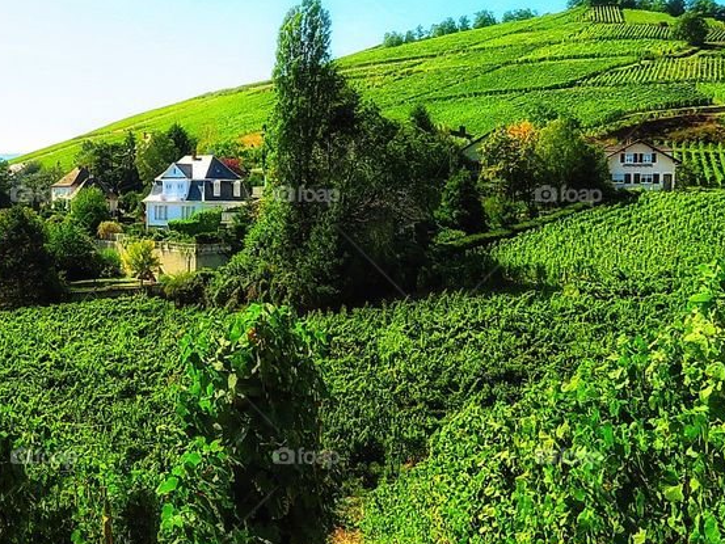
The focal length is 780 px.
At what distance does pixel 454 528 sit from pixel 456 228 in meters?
41.2

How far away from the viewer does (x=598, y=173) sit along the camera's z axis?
58.7 meters

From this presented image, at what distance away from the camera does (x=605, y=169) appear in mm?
59180

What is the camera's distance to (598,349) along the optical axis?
32342 millimetres

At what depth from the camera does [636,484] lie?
7.31 m

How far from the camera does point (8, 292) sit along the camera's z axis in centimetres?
4728

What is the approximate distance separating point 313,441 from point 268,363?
83 centimetres

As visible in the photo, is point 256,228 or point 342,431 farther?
point 256,228

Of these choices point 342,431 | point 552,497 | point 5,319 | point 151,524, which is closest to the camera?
point 552,497

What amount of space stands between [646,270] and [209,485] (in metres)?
39.7

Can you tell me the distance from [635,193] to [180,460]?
55093mm

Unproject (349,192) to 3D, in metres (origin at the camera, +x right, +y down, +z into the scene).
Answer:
(-0.78, -4.43, 43.09)

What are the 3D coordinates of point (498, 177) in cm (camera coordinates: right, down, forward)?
(982, -690, 5809)

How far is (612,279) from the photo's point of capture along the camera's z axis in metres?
41.5

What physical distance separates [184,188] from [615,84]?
153 ft

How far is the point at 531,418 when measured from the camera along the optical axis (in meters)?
10.4

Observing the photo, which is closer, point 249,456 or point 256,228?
point 249,456

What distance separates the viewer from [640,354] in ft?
26.1

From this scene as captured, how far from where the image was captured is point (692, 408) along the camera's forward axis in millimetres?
6088

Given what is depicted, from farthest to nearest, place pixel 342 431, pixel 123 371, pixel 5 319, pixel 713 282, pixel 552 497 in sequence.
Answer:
1. pixel 5 319
2. pixel 123 371
3. pixel 342 431
4. pixel 552 497
5. pixel 713 282

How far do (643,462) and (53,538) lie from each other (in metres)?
6.64

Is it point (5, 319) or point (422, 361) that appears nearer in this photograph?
point (422, 361)

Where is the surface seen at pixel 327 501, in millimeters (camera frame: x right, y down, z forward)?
(-311, 1969, 6657)
